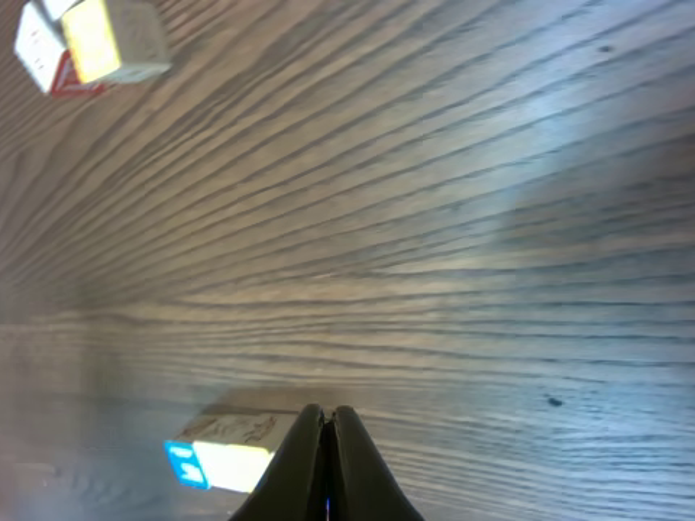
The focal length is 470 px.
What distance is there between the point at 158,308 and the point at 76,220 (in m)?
0.086

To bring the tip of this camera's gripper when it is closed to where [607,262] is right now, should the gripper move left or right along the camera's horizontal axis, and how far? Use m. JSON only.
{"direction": "right", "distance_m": 0.088}

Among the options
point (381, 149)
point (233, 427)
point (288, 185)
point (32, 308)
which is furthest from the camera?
point (32, 308)

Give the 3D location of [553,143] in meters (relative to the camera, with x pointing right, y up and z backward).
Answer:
(0.065, 0.037, -0.151)

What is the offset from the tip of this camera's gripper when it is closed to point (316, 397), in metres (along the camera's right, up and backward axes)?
(-0.012, -0.036, -0.148)

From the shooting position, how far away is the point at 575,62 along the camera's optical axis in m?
0.141

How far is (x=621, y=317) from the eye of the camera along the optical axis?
0.158m

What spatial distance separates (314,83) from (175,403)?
0.773 feet

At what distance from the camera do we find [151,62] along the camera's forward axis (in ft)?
0.677

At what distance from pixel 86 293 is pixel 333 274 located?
215 mm

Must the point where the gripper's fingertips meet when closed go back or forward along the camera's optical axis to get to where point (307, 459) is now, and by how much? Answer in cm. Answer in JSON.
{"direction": "back", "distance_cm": 2.5}

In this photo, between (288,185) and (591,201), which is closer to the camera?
(591,201)

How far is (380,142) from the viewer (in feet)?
0.589

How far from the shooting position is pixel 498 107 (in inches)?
6.11

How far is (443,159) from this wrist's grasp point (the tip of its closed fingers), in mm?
110

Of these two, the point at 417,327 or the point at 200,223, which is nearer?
the point at 417,327

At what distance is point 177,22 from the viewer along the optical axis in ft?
0.682

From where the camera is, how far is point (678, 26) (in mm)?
127

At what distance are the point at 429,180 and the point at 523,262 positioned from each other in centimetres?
4.5

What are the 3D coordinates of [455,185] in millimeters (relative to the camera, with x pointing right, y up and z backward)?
(39, 27, -171)

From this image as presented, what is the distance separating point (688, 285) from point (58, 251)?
0.360 metres

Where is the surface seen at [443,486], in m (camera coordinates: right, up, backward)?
(0.045, -0.106, -0.221)

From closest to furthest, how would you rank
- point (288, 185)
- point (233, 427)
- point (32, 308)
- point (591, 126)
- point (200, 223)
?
point (591, 126), point (288, 185), point (200, 223), point (233, 427), point (32, 308)

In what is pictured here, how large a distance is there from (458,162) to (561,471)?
127mm

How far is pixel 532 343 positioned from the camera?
0.578ft

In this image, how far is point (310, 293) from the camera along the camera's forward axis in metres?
0.222
